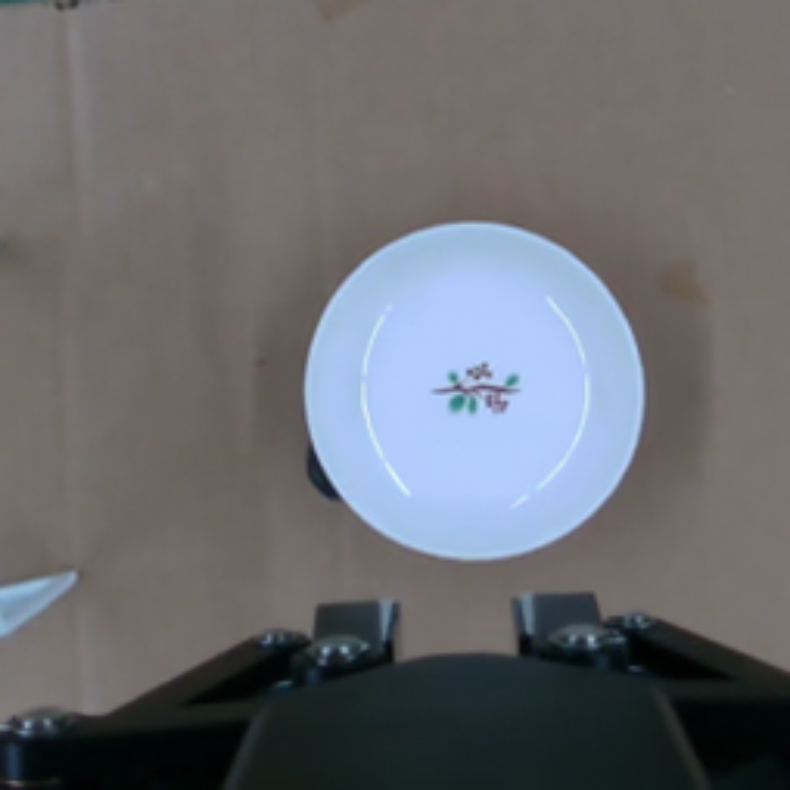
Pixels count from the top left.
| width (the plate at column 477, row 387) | 10.3 centimetres |
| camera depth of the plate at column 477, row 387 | 43.4 centimetres |
